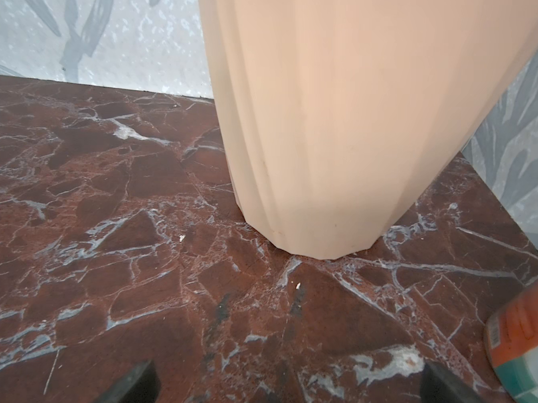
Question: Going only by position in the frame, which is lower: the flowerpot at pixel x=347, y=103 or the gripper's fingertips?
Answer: the gripper's fingertips

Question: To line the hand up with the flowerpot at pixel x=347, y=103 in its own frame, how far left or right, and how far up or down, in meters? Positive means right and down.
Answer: +0.029, -0.077

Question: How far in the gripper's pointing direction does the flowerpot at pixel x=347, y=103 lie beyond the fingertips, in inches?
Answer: 2.5

